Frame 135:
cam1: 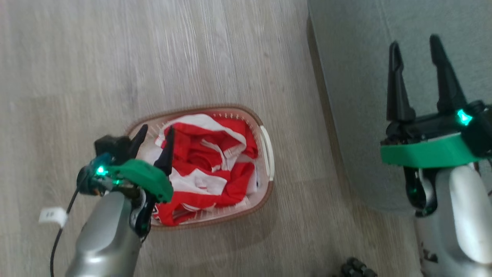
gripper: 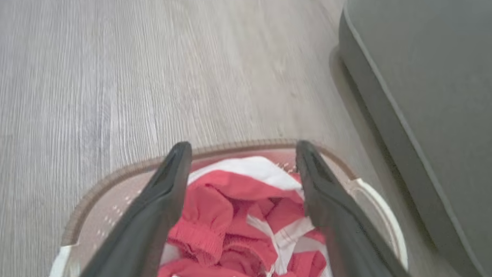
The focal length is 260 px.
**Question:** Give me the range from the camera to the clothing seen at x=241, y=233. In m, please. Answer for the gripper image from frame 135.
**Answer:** 0.284 meters.

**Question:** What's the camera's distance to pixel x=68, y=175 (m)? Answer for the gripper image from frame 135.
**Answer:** 0.359 meters.

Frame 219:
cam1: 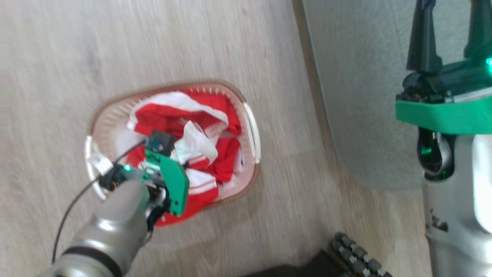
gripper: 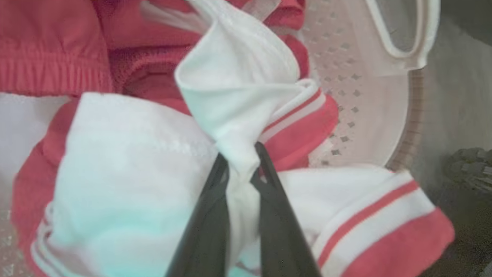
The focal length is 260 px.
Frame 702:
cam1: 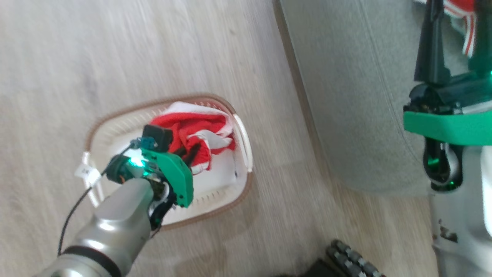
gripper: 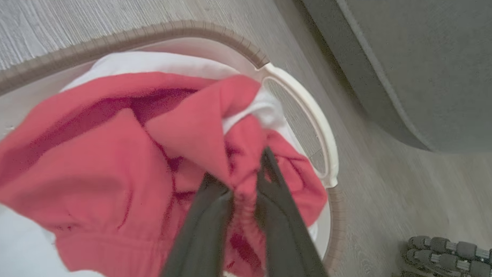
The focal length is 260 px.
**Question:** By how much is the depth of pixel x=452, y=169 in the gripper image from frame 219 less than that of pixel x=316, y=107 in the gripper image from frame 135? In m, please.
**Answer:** 0.142 meters.

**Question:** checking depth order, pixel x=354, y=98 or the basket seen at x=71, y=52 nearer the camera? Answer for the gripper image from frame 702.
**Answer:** The basket seen at x=71, y=52.

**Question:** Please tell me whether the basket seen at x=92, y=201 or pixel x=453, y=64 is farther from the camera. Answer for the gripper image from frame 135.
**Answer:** Pixel x=453, y=64.

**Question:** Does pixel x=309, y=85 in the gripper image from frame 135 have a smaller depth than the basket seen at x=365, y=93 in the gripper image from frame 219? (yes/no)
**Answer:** No.

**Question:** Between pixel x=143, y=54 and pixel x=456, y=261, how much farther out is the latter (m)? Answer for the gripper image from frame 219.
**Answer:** 0.150 meters.

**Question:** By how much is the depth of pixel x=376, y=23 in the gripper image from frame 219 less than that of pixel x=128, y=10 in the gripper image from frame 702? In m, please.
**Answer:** 0.157 meters.

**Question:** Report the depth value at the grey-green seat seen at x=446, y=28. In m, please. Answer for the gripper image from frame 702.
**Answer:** 0.233 meters.

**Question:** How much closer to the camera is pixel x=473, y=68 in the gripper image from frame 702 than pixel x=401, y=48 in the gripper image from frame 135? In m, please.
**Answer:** 0.150 meters.

